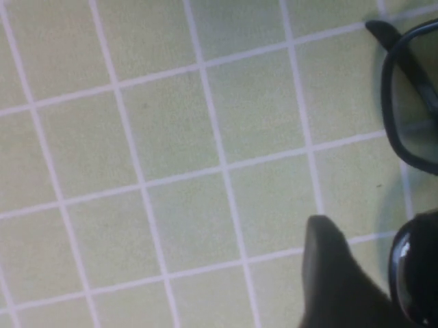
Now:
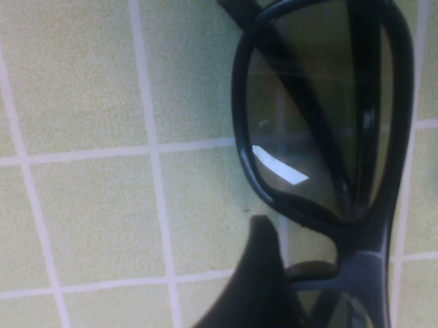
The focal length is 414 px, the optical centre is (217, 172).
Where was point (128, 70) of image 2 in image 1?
[291, 97]
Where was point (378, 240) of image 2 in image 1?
out of view
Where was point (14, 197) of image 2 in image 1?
[217, 193]
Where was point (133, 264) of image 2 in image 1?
[298, 236]
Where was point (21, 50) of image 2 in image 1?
[224, 94]
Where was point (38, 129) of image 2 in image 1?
[234, 144]
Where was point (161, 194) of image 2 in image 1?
[316, 180]
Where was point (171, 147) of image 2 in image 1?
[321, 145]
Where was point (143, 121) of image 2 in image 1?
[301, 130]
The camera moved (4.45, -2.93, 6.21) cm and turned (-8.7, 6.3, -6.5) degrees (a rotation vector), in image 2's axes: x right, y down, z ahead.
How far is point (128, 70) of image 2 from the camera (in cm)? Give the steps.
In image 1: (291, 97)
Lens distortion: small
Corrected for the turn = (291, 97) rotated by (8.7, -6.3, 6.5) degrees = (258, 38)
Disparity in x = 258 - 128 = 130 px
Pixels from centre = 258 - 217 = 41 px
Depth = (focal length * move right - pixels from centre * move ahead) / disparity = (414 * 4.45 - 41 * 6.21) / 130 = (1842.3 - 254.61) / 130 = 1587.69 / 130 = 12.2 cm
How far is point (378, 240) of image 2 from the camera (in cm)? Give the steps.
In image 1: out of view, so can't triangulate
Estimated depth ~ 14.0 cm
